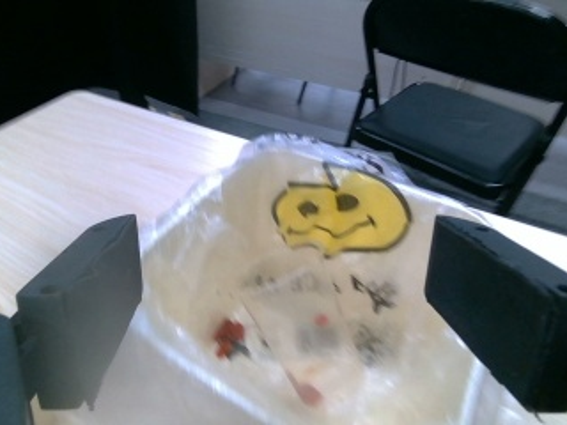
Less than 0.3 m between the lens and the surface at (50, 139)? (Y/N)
N
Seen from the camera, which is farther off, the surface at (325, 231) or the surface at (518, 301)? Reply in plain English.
The surface at (325, 231) is the farther one.
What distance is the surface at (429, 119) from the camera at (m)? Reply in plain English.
Maybe 1.126 m.
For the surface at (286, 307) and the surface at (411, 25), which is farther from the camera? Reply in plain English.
the surface at (411, 25)
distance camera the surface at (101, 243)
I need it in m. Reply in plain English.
Somewhere near 0.077 m.
